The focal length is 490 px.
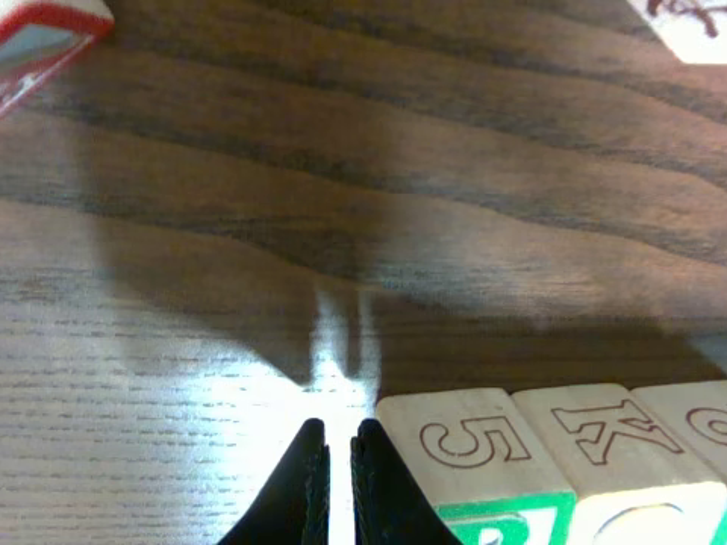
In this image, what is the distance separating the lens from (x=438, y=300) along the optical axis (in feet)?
0.33

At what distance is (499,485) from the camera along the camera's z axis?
0.09m

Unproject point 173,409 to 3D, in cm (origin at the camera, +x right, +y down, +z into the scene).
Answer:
(-4.0, 2.9, 10.1)

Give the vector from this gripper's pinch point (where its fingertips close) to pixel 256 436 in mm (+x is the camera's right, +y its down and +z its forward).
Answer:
(-17, 2, 12)

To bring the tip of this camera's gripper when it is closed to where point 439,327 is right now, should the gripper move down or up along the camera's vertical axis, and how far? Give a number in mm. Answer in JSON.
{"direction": "up", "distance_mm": 22}

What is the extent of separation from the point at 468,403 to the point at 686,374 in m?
0.06

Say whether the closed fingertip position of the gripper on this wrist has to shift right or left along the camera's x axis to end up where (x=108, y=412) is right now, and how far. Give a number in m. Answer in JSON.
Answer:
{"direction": "left", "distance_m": 0.046}

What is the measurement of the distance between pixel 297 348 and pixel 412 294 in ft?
0.09

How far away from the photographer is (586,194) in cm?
9.8

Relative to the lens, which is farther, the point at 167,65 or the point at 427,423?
the point at 427,423

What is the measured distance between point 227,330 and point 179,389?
1.7cm

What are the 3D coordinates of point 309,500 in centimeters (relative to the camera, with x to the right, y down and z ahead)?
(-0.8, 3.4, 7.3)

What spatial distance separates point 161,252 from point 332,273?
0.03m

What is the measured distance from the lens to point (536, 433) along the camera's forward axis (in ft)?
0.33

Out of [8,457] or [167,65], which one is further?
[8,457]

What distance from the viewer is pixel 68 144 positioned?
0.255 feet

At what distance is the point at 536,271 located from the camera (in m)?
0.10

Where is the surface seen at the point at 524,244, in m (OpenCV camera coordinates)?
(0.032, -0.006, 0.100)

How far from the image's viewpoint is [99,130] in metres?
0.08

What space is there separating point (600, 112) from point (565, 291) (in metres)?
0.04

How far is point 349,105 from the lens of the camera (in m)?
0.08

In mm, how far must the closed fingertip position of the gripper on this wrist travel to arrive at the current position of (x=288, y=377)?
17

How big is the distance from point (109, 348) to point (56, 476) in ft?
0.12

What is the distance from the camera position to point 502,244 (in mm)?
99

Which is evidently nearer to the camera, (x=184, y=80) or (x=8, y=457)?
(x=184, y=80)
